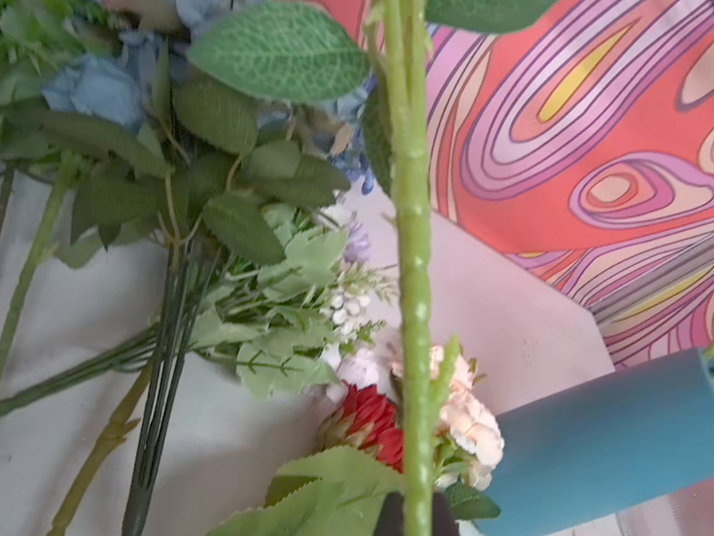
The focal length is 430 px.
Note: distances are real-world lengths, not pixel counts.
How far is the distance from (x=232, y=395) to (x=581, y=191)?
0.592 metres

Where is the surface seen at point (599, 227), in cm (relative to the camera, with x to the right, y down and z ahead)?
(42.3, -6.5, 70.5)

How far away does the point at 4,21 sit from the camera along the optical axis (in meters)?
0.245

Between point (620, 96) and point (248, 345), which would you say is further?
point (620, 96)

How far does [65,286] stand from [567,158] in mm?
603

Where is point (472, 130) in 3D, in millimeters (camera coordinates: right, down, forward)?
(158, -174, 571)

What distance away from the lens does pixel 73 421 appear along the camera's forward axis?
0.786ft

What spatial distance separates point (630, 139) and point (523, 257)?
0.244m

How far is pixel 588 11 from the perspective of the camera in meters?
0.468

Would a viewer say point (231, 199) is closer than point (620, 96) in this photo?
Yes

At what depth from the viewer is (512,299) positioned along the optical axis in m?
0.628

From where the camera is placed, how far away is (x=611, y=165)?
61.5cm

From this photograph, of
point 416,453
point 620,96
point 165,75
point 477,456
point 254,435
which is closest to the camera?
point 416,453

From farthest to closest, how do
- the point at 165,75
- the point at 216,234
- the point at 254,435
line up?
the point at 254,435
the point at 165,75
the point at 216,234

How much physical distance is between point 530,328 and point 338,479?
0.450 meters

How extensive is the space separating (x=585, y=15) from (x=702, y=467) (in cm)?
45.1

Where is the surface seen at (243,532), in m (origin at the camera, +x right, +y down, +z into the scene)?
(-0.052, 0.116, 0.210)

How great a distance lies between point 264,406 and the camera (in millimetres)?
304

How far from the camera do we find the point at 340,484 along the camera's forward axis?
0.250m

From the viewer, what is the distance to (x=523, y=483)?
31.8cm

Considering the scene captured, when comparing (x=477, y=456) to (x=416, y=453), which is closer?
(x=416, y=453)

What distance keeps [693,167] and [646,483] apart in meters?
0.557

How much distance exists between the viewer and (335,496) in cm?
24.9
